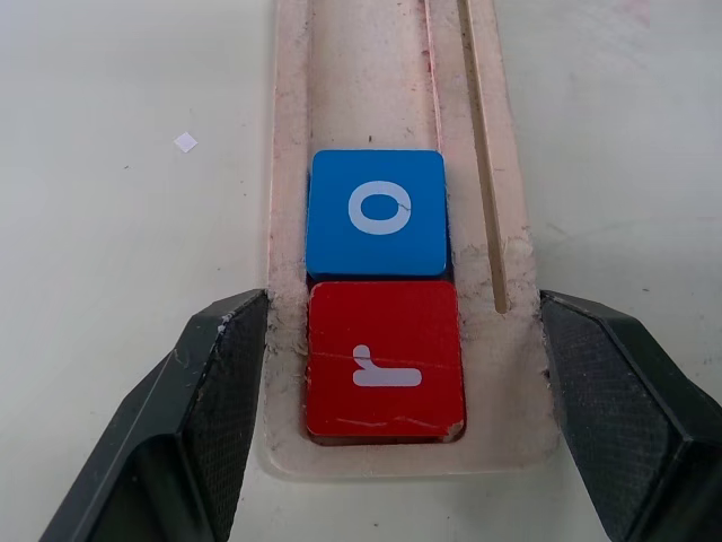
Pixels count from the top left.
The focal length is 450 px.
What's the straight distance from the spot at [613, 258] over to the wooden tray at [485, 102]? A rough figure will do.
5 cm or so.

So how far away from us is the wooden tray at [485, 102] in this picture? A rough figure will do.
About 11 cm from the camera.

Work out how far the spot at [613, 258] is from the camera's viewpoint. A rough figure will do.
That's 10 cm.

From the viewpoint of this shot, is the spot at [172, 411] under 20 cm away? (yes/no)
Yes.

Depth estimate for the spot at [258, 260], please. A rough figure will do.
The spot at [258, 260] sits about 11 cm away.

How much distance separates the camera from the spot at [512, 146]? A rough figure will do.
Estimated at 11 cm.

